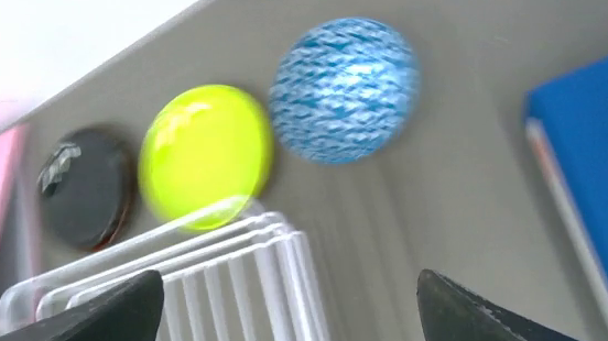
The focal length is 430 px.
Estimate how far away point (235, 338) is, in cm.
43.8
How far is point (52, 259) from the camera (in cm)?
57.9
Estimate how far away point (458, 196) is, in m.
0.354
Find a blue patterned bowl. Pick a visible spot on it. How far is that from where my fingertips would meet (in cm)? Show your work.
Where the fingertips would meet: at (289, 279), depth ~ 14.9 cm
Blue patterned bowl: at (346, 89), depth ~ 34.4 cm
Ahead = object depth - fingertip depth = 34.4 - 14.9 = 19.5 cm
Right of the fingertips ~ 4.0 cm
Down from the fingertips ~ -12.4 cm
Straight-line distance = sqrt(ahead**2 + right**2 + down**2) = sqrt(19.5**2 + 4.0**2 + (-12.4)**2) = 23.5 cm
